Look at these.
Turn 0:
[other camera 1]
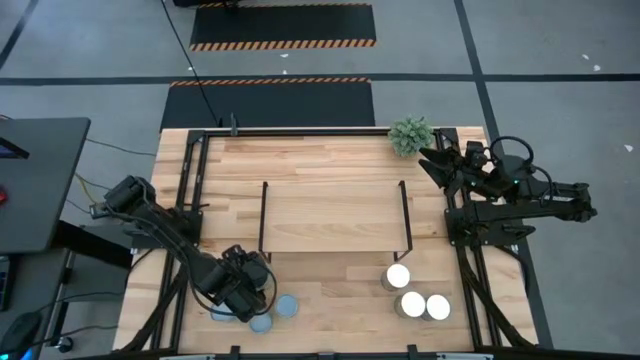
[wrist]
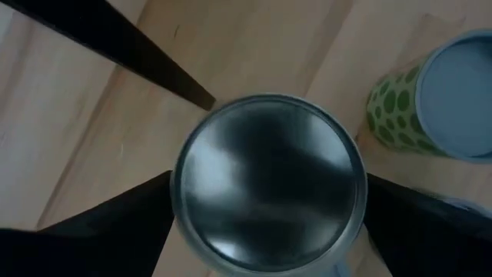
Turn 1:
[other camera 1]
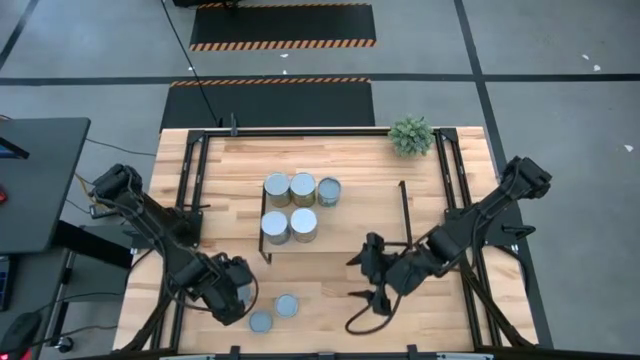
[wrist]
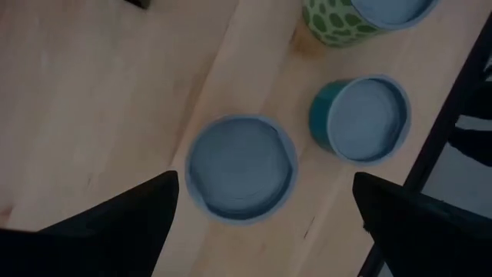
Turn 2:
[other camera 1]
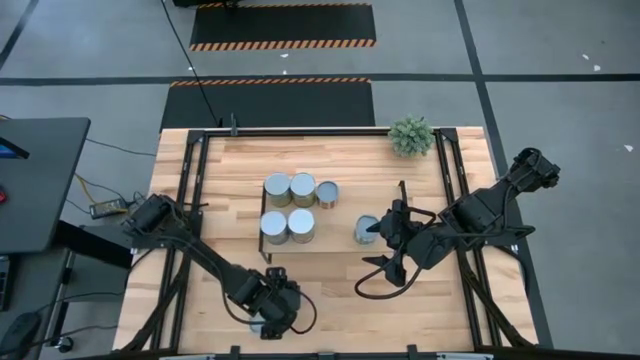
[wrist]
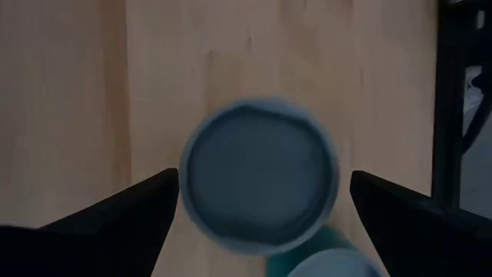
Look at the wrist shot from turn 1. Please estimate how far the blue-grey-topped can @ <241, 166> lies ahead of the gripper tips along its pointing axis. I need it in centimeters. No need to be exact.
~4 centimeters
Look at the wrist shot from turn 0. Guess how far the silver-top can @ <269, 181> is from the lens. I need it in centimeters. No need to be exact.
~9 centimeters
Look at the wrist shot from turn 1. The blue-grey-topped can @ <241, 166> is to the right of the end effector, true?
no
